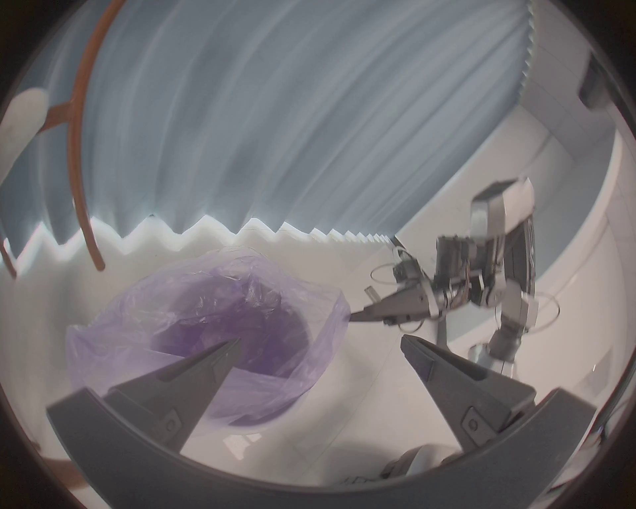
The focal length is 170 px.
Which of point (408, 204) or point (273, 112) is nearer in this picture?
point (273, 112)

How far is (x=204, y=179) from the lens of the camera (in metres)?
0.411

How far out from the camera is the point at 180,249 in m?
0.464

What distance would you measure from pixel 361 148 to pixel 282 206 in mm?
424

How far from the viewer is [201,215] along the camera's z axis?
20.91 inches

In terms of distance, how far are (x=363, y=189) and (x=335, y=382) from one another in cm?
89.8

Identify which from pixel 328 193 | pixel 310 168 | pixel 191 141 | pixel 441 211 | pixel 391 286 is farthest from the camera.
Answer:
pixel 441 211

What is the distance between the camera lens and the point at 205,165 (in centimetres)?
38.0

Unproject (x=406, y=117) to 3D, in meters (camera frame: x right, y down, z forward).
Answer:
(0.387, -0.598, 0.568)

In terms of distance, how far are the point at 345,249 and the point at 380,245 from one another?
0.740 m

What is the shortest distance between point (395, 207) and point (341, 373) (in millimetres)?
1285

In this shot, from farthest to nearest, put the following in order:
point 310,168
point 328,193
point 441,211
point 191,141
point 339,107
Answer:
1. point 441,211
2. point 328,193
3. point 310,168
4. point 339,107
5. point 191,141

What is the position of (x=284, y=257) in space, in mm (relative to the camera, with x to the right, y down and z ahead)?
(-152, 12, 766)

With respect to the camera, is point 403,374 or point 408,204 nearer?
point 403,374

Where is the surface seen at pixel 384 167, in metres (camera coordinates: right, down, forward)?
(0.355, -0.464, 0.817)

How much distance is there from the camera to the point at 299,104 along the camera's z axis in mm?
359

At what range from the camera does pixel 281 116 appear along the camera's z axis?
383mm

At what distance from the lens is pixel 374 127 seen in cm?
56.5

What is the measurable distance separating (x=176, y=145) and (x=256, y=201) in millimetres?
320

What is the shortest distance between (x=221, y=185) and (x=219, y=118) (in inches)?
9.38

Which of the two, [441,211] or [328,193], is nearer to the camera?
[328,193]

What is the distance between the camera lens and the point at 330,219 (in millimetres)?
1002

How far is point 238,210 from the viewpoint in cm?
56.4
